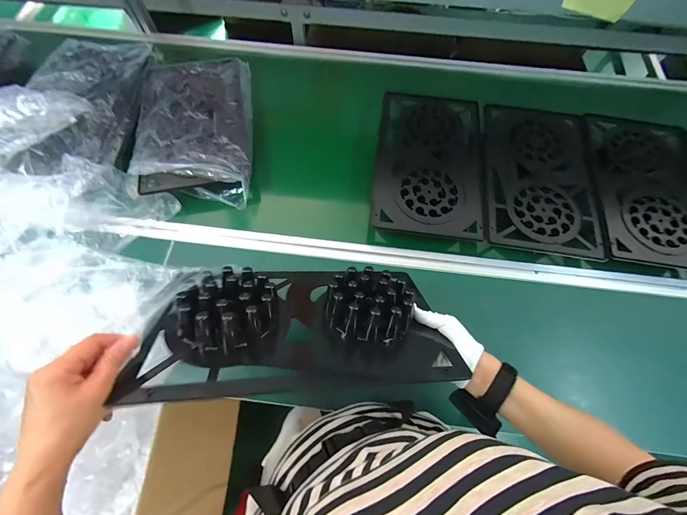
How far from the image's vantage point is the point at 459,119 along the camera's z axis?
74.8 cm

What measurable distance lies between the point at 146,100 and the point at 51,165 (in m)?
0.257

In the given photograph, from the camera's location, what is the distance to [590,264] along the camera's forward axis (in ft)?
2.233

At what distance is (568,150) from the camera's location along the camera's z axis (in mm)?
698

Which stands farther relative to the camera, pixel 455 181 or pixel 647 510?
pixel 455 181

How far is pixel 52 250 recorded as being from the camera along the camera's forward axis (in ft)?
1.739

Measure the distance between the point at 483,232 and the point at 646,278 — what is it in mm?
359

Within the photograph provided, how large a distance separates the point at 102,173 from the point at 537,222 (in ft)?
3.127

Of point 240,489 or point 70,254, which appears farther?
point 240,489

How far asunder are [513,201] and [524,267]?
0.149m

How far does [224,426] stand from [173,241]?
467mm

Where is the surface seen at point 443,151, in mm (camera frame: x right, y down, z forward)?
(238, -252, 725)

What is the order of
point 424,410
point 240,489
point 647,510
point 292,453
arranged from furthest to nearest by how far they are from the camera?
1. point 240,489
2. point 424,410
3. point 292,453
4. point 647,510

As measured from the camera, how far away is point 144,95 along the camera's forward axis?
76.2cm

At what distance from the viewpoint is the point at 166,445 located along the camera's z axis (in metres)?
0.667

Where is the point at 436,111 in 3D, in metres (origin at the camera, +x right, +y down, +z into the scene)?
(0.231, -0.363, 0.758)

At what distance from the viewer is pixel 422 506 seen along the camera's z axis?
0.209 meters

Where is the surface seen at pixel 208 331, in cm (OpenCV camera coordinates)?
(-16.1, 8.9, 36.6)

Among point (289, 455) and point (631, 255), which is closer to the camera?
point (289, 455)

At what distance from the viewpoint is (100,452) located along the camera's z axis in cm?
80.8

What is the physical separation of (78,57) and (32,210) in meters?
0.426

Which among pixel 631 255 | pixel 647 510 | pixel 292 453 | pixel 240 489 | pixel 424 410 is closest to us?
pixel 647 510

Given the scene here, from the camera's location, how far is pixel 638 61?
1.657 meters
